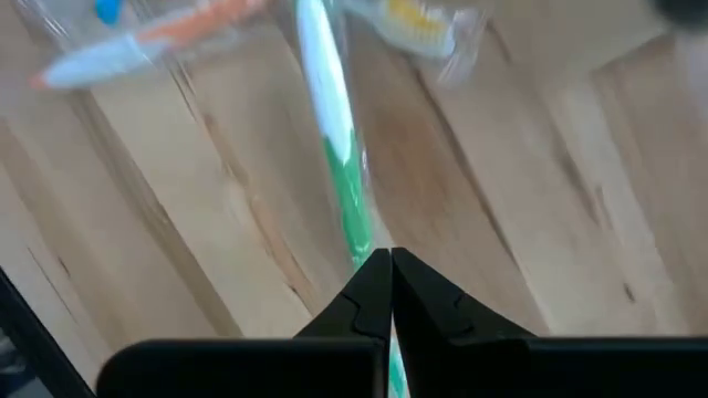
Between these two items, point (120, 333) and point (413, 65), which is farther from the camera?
point (120, 333)

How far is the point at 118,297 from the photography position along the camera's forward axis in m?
0.175

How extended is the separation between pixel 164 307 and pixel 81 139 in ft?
0.285

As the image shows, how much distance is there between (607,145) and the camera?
0.467ft

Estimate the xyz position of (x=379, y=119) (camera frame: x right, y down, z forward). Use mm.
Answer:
(8, -33, 147)

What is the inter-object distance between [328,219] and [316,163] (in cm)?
2.5

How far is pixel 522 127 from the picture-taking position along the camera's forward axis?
14.3cm

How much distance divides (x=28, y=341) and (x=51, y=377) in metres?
0.023

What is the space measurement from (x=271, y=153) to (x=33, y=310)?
0.501 feet

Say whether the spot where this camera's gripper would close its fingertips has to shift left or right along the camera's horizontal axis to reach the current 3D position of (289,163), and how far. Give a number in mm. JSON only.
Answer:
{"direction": "left", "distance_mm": 41}

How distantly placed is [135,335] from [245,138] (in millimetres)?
118

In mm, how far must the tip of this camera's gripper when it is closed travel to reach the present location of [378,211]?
48

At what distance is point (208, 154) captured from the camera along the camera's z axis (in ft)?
0.513

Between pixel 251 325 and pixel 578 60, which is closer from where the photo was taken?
pixel 578 60

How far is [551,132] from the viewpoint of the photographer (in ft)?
0.469

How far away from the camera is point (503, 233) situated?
0.153 meters

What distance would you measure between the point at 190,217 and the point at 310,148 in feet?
0.212

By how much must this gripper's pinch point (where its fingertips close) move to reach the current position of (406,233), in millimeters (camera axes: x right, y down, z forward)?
(9, -4, 47)

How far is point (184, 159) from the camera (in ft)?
0.518

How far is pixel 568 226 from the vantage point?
0.493 ft

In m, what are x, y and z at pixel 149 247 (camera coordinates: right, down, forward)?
(-0.100, 0.022, 0.168)

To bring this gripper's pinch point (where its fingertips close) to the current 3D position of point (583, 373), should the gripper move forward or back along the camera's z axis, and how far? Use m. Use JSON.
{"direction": "back", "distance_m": 0.074}

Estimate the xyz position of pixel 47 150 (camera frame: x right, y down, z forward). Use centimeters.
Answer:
(-14.5, -2.3, 16.3)

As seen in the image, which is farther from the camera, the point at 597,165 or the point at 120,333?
the point at 120,333

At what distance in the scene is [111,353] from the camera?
7.19 inches
